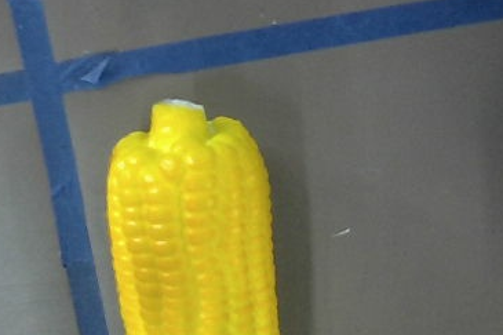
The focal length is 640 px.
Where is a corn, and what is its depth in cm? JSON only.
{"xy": [189, 189], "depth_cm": 17.1}
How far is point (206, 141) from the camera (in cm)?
17.5
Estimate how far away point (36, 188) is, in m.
0.214
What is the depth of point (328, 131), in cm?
21.6
